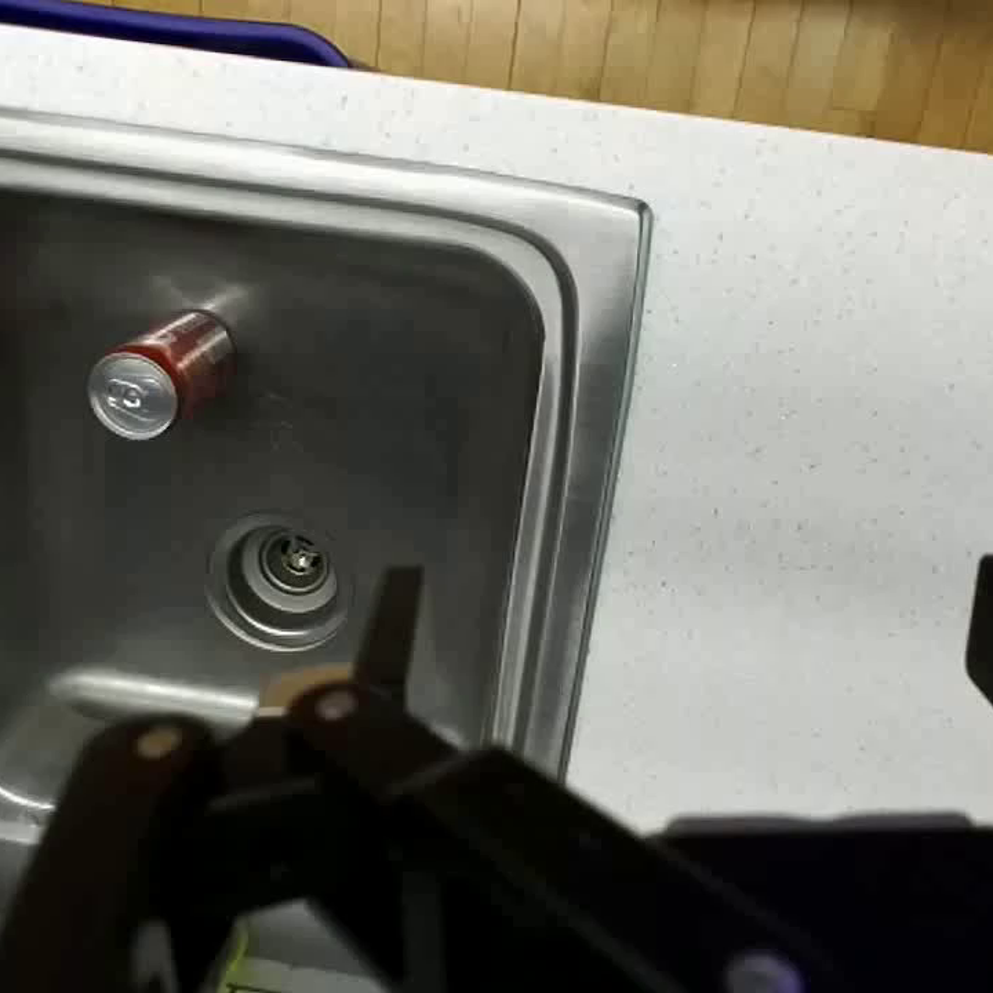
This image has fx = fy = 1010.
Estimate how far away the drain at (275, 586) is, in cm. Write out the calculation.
Physical span ≈ 11.2 cm
Edges: (223, 534), (328, 639)
Apparent span = √((328 - 223)² + (639 - 534)²) = 148 px
Distance from the camera = focal length × physical span / apparent span = 1010 × 11.2 / 148 = 76.4 cm
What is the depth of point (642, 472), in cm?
56.3
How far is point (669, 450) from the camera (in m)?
0.557
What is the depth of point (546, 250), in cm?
52.4
